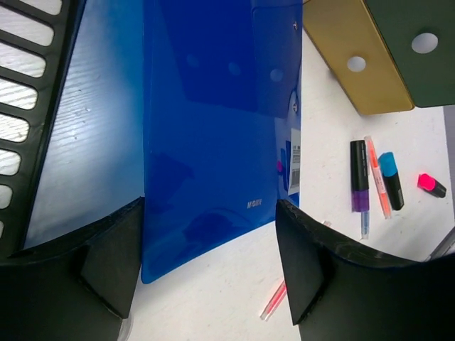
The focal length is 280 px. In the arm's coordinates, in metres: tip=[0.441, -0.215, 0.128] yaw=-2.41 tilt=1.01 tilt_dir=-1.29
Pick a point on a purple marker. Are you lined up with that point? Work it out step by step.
Purple marker: pixel (359, 163)
Where the gripper would land if lowered straight down: (192, 200)
Offset right in the picture ≈ 0.310 m
Offset up in the picture ≈ 0.025 m
Picture right, in the arm's axes = (cos(yaw), sin(yaw)) = (cos(-2.41), sin(-2.41)) = (-0.744, -0.668)
Picture up, in the arm's axes = (-sin(yaw), cos(yaw)) = (0.668, -0.744)
Move = offset right × picture right + offset up × picture up = 0.310 × (-0.744, -0.668) + 0.025 × (0.668, -0.744) = (-0.214, -0.226) m
Goal = tip + move = (0.441, -0.215) + (-0.214, -0.226) = (0.227, -0.441) m
Distance to move = √((-0.214)² + (-0.226)²) = 0.311 m
Lined up (within 0.02 m)? 0.311 ≥ 0.02, so no
